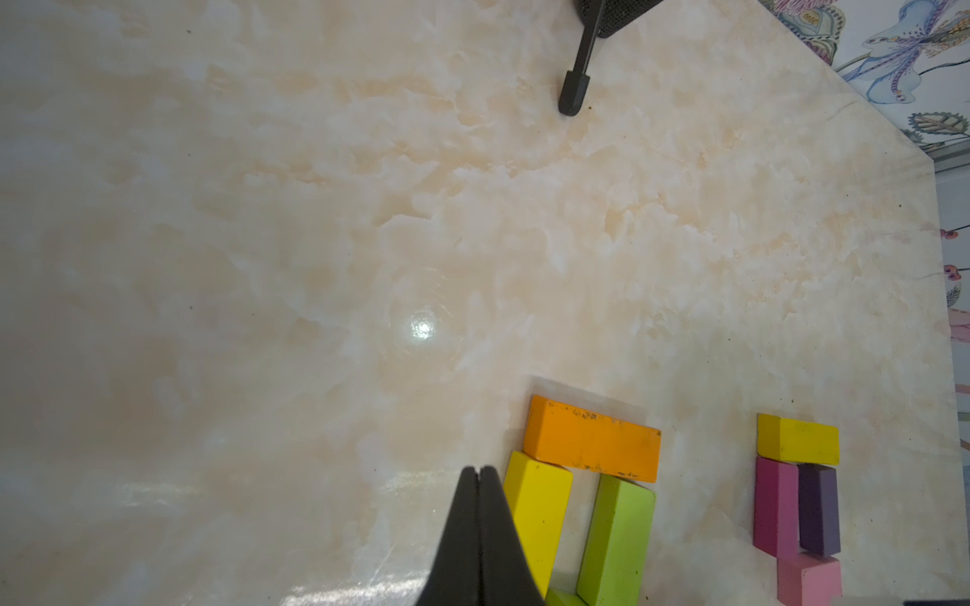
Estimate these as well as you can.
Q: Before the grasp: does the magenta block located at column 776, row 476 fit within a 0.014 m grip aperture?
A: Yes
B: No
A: B
